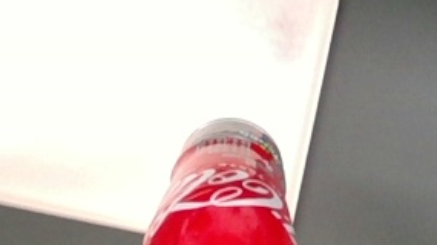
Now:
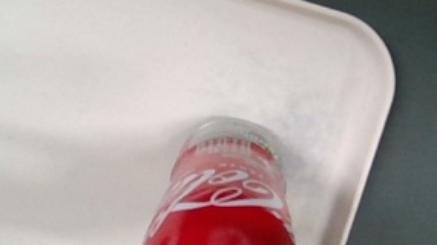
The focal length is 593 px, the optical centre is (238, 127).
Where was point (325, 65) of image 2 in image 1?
out of view
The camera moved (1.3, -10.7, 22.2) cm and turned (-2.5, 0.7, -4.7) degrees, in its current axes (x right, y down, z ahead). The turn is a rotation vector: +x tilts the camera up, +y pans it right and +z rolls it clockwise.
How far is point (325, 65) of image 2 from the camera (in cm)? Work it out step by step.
Match in image 1: out of view, so can't triangulate
Estimated depth: about 29.3 cm
